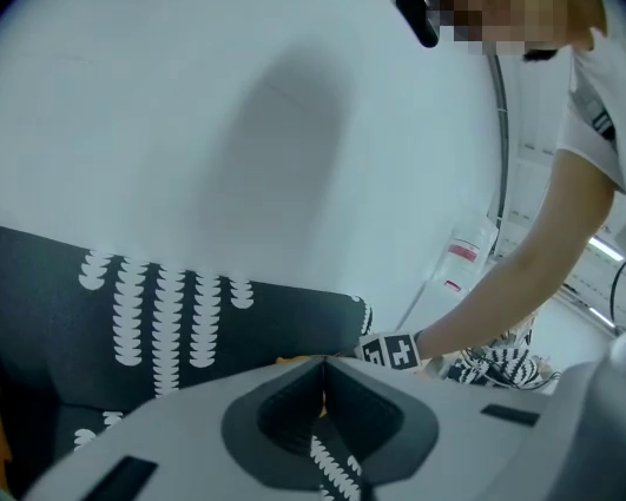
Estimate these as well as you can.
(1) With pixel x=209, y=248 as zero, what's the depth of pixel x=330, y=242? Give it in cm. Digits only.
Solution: 15.4
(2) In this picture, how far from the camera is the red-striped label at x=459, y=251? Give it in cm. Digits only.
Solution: 89.0
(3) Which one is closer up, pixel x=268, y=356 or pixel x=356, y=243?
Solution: pixel x=268, y=356
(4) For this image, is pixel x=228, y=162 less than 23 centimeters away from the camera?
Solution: No
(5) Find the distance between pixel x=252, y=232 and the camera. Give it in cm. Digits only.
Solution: 35.5
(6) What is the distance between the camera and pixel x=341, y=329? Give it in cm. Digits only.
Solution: 52.3
